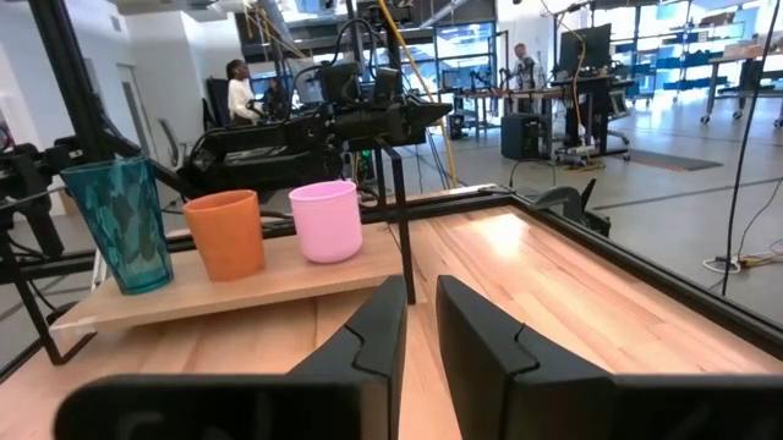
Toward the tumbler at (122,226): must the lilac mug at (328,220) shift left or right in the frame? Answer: Left.
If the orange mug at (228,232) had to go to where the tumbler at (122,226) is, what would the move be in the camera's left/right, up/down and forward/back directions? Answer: Left by 12.1 centimetres; up by 0.7 centimetres; back by 0.7 centimetres.
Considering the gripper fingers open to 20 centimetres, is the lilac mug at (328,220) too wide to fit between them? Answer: Nope.
